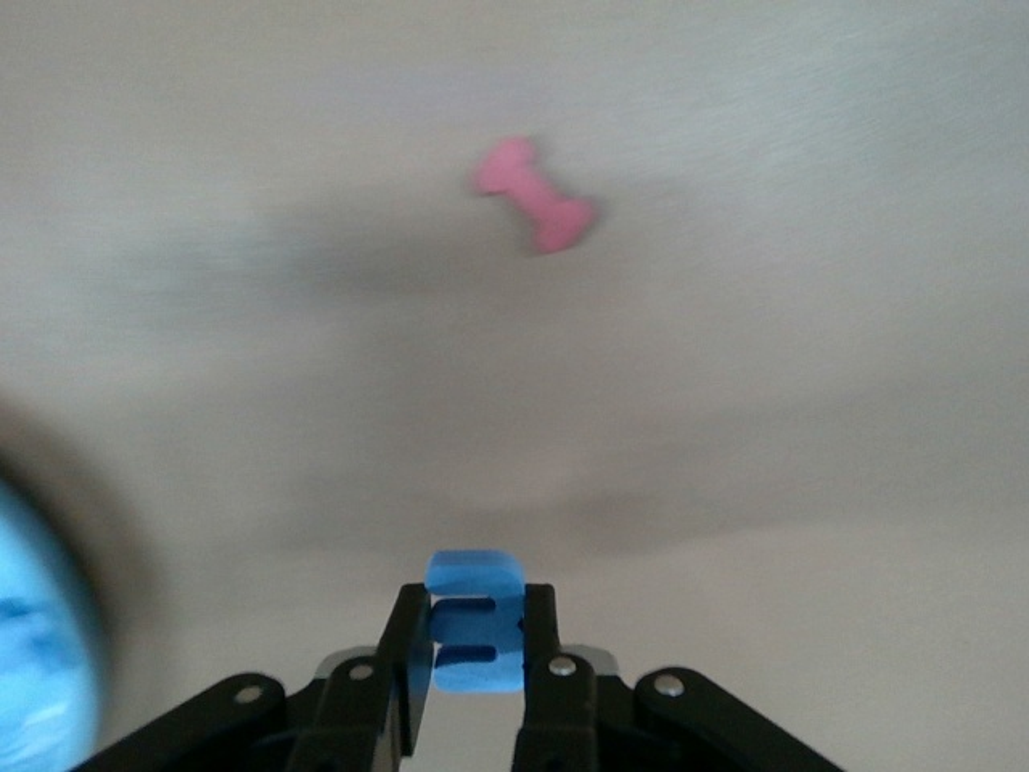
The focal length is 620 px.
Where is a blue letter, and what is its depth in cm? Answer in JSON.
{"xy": [476, 644], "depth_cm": 15.1}
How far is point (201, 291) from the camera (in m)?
0.186
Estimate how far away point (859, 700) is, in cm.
21.2
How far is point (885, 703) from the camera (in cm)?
21.2
